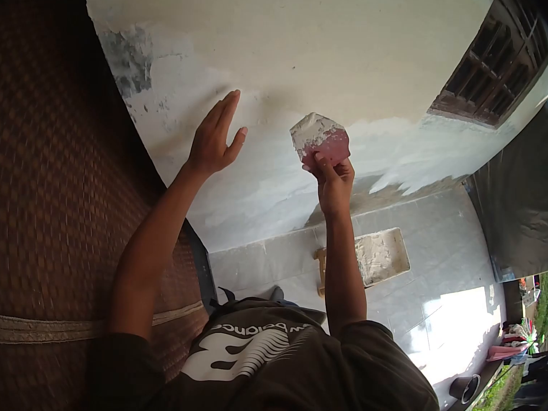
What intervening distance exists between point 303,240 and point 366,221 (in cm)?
60.3

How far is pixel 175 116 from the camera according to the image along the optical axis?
1.394 ft

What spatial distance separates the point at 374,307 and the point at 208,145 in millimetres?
1682

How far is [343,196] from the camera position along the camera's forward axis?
38.4cm

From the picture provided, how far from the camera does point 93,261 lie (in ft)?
0.882

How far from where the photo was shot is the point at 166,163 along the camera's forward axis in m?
0.553

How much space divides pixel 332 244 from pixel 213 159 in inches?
10.75

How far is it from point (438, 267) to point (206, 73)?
2349 millimetres

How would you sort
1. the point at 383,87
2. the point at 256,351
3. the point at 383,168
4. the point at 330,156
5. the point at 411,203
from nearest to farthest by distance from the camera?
the point at 256,351 → the point at 330,156 → the point at 383,87 → the point at 383,168 → the point at 411,203

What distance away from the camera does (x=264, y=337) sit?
0.990ft

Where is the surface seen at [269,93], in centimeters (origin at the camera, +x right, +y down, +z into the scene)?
(-0.7, -25.2, 45.3)

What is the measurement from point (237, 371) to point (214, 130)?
1.189 feet

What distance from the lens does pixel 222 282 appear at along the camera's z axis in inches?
56.04

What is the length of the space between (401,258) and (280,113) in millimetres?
1137

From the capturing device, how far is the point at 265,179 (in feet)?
2.656

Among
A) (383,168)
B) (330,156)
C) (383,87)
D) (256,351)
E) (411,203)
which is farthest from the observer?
(411,203)

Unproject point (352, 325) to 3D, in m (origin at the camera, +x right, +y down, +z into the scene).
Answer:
(0.141, 0.208, 0.331)

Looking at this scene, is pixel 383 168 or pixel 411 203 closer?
pixel 383 168

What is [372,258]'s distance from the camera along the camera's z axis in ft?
3.679

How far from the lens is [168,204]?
0.331m

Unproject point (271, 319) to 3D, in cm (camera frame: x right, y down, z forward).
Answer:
(-0.4, 22.3, 39.3)

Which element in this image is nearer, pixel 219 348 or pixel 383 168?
pixel 219 348
